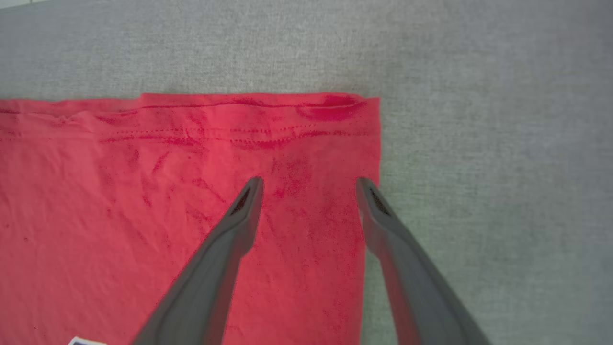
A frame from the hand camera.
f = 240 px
Depth order question: does point x=67, y=215 come after point x=323, y=251 going away from the camera?
a) No
b) Yes
Answer: b) Yes
how far away is point x=549, y=52 from the camera in this shot
a) 87 millimeters
b) 60 millimeters
c) 125 millimeters
d) 41 millimeters
Answer: c) 125 millimeters
How far does the camera sit from point x=305, y=137?
a) 150 millimeters
b) 234 millimeters
c) 364 millimeters
d) 565 millimeters
Answer: a) 150 millimeters
What depth would a depth sensor at the camera report for point x=368, y=144?
a) 90 millimeters
b) 228 millimeters
c) 362 millimeters
d) 143 millimeters
Answer: d) 143 millimeters
